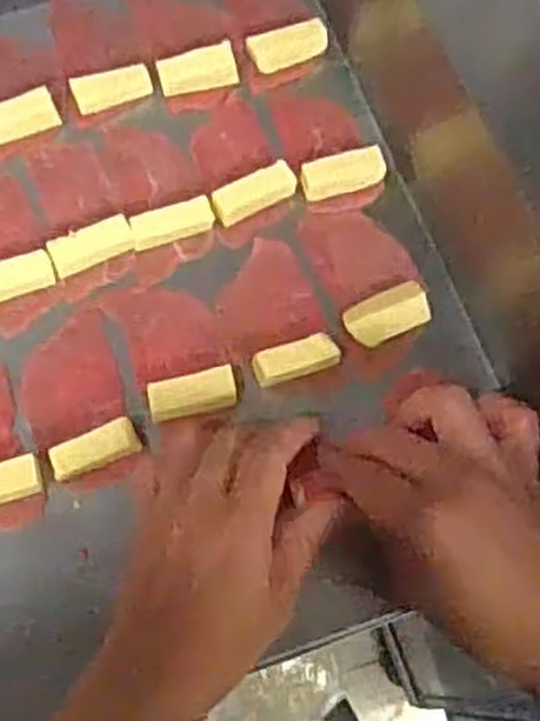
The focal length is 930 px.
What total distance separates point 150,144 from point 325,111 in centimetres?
11.1

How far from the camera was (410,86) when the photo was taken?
0.54m

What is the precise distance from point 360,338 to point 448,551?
6.03 inches

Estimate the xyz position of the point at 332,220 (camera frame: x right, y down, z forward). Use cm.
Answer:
(3.6, -8.3, 55.2)

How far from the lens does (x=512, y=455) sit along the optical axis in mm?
440

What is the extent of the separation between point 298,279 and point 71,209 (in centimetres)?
14.2

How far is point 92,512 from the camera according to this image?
49.4cm

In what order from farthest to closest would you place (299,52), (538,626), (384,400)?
(299,52) → (384,400) → (538,626)

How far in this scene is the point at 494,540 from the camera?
417 millimetres

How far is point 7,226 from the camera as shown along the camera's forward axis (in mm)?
543

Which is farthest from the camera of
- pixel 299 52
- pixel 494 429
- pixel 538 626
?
pixel 299 52

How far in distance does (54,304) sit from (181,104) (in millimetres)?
152

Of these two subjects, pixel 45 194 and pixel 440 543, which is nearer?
pixel 440 543

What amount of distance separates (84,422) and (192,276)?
10.6 cm

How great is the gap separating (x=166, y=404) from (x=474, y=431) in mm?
160

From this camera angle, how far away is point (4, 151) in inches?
21.89

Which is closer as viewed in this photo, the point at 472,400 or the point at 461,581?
the point at 461,581

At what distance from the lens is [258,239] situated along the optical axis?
54.9cm

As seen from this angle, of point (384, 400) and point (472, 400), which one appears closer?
point (472, 400)

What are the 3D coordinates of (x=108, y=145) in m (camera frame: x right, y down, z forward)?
(-0.098, -0.131, 0.564)

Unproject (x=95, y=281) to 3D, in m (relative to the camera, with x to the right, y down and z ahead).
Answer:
(-0.102, -0.046, 0.541)

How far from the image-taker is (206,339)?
0.53 meters

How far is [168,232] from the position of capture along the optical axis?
541mm
